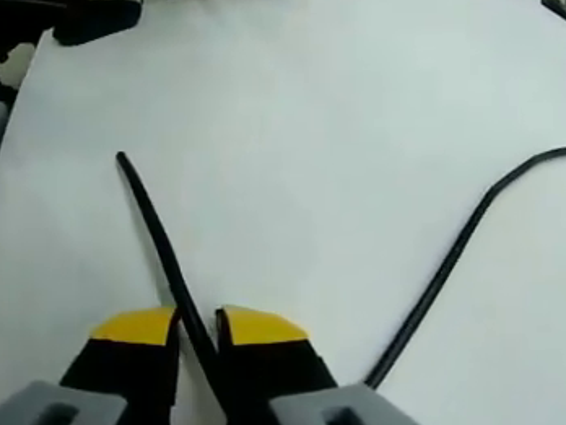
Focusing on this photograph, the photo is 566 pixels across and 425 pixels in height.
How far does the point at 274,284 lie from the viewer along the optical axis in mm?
147

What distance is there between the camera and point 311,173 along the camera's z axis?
187 mm

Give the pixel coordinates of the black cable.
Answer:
(160, 235)

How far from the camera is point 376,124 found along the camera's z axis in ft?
0.705

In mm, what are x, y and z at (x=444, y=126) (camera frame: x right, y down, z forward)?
(118, -55, 220)

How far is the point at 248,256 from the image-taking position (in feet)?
0.507

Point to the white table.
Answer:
(337, 124)

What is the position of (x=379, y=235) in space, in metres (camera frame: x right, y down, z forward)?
(0.048, 0.012, 0.165)

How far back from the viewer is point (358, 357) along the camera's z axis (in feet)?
0.425

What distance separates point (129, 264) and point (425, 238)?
0.144 m

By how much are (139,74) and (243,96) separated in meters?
0.093

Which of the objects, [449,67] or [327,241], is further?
[449,67]

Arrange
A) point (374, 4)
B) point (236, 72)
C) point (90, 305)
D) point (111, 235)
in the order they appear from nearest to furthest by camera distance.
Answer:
1. point (90, 305)
2. point (111, 235)
3. point (236, 72)
4. point (374, 4)

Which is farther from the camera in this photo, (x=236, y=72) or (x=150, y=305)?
(x=236, y=72)

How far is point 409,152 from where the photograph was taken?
0.662ft

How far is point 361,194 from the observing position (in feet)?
0.590

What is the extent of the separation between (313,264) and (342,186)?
50 millimetres

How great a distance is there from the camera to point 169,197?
170mm

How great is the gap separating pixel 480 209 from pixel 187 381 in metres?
0.170
